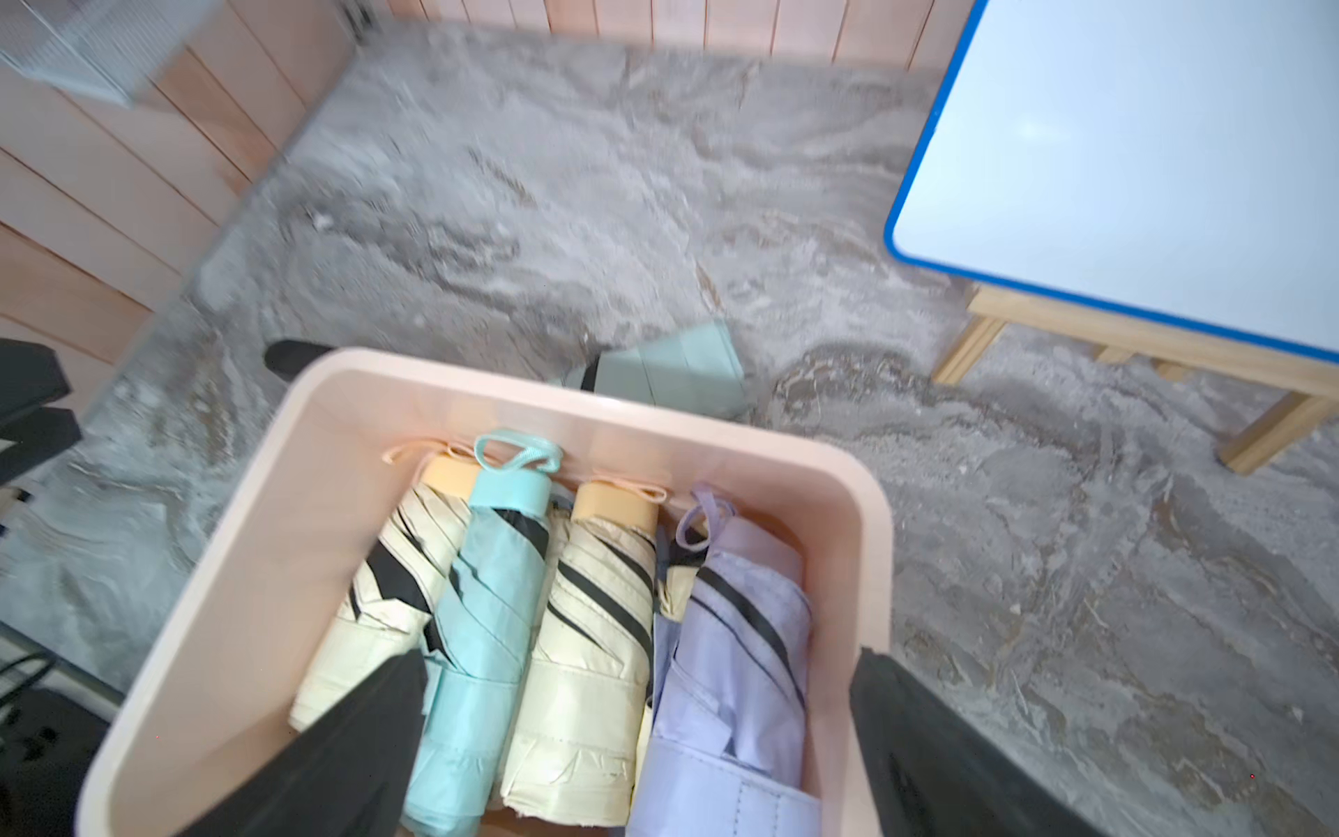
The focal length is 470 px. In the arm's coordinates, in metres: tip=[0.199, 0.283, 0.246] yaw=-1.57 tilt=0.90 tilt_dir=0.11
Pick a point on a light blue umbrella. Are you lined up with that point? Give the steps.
Light blue umbrella: at (495, 579)
Spot straight below the gripper: (679, 659)
Gap right in the picture ~ -0.097 m
Gap up in the picture ~ 0.033 m
Picture right, in the arm's axes = (cos(yaw), sin(yaw)) = (cos(-1.57), sin(-1.57)) = (0.001, -1.000)
Picture up, in the arm's axes = (-sin(yaw), cos(yaw)) = (1.000, 0.001)
Move = gap right * picture right + gap up * picture up = -0.097 * (0.001, -1.000) + 0.033 * (1.000, 0.001) = (0.033, 0.097) m
New position = tip + move = (0.199, 0.283) + (0.033, 0.097) = (0.232, 0.380) m
Length of the move = sqrt(0.033**2 + 0.097**2) = 0.102 m
Lined up (within 0.02 m)? 0.102 >= 0.02, so no
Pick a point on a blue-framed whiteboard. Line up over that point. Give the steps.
Blue-framed whiteboard: at (1123, 176)
Spot straight below the gripper: (679, 659)
Gap right in the picture ~ 0.239 m
Gap up in the picture ~ 0.215 m
Picture right, in the arm's axes = (cos(yaw), sin(yaw)) = (cos(-1.57), sin(-1.57)) = (0.001, -1.000)
Picture up, in the arm's axes = (-sin(yaw), cos(yaw)) = (1.000, 0.001)
Move = gap right * picture right + gap up * picture up = 0.239 * (0.001, -1.000) + 0.215 * (1.000, 0.001) = (0.215, -0.239) m
New position = tip + move = (0.199, 0.283) + (0.215, -0.239) = (0.414, 0.044) m
Length of the move = sqrt(0.215**2 + (-0.239)**2) = 0.321 m
Already lined up (within 0.02 m)? 0.321 >= 0.02, so no
